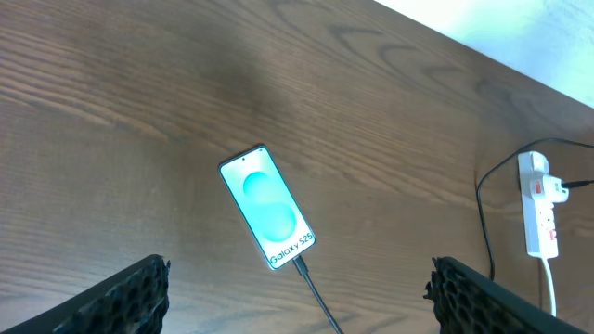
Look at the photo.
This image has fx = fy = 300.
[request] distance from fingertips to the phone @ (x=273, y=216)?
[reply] approx 11.4 inches
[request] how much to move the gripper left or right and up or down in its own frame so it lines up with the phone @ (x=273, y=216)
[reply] 1.3 inches to the left; 6.0 inches down
